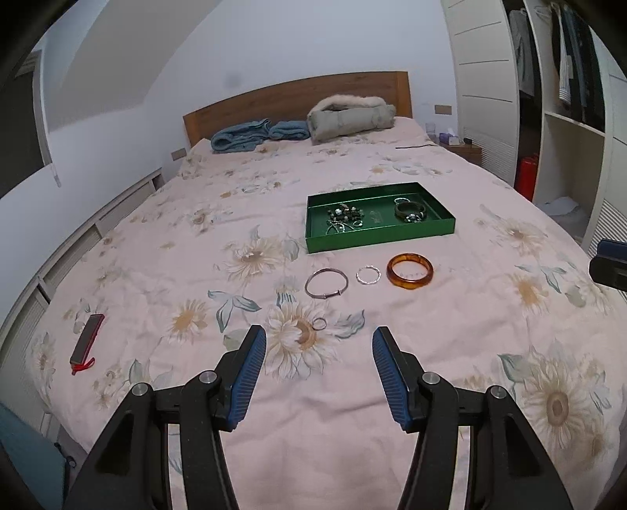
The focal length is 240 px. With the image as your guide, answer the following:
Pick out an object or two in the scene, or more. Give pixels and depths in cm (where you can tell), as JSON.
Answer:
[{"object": "grey jacket", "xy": [351, 117], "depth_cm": 122.0}, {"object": "small ring", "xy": [319, 323]}, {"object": "silver bangle", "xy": [326, 283]}, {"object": "green tray", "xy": [376, 235], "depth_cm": 43.6}, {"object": "amber bangle", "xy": [409, 272]}, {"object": "small silver ring-bracelet", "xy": [368, 275]}]

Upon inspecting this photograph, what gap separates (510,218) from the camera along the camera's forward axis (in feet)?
1.422

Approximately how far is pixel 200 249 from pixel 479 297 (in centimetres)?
58.9

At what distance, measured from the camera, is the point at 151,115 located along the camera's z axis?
4.895ft

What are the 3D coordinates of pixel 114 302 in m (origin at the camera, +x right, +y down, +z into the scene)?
(-0.514, 0.089, 0.438)

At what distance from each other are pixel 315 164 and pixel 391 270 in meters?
0.758

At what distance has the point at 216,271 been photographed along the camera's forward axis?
1.494 feet

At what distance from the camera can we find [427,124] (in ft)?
5.062

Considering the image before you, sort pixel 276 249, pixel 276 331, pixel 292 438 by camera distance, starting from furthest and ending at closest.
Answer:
pixel 276 249 → pixel 276 331 → pixel 292 438

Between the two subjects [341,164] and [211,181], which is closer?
[341,164]

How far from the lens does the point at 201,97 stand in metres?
1.469

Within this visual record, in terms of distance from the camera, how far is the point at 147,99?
4.532 ft

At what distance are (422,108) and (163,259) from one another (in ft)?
6.713

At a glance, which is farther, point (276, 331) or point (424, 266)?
point (424, 266)

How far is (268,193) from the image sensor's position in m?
0.758

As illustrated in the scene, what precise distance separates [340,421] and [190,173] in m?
1.643

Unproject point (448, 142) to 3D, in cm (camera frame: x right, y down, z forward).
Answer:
(95.9, -92.0, 143.7)

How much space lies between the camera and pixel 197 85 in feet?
4.579
